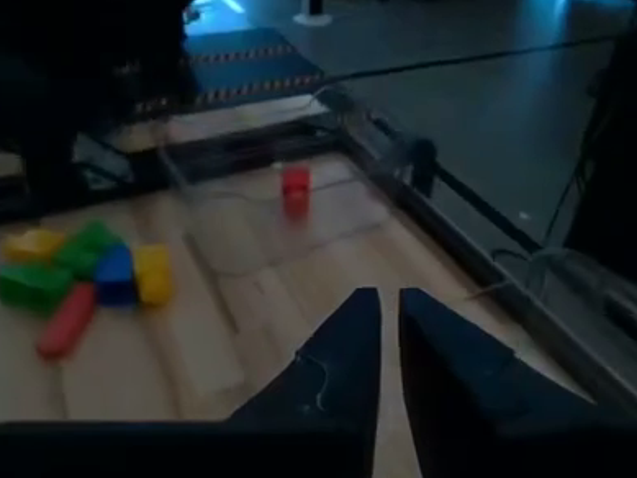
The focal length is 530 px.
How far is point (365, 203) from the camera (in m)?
0.65
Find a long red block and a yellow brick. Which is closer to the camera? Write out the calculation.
Long red block: pixel (58, 341), depth ≈ 44.4 cm
Yellow brick: pixel (28, 248), depth ≈ 50.9 cm
Comparison: 44.4 < 50.9
Answer: long red block
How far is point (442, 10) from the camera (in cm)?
448.3
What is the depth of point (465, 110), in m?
3.00
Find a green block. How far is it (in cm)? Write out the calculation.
Position in the image: (31, 284)
Endpoints: (26, 308), (36, 263)
Size in the image = √((36 - 26)² + (308 - 263)²) = 46 px
Real size ≈ 4.1 cm
Distance = focal length · real size / size in the image = 530 · 4.1 / 46 = 47.2 cm
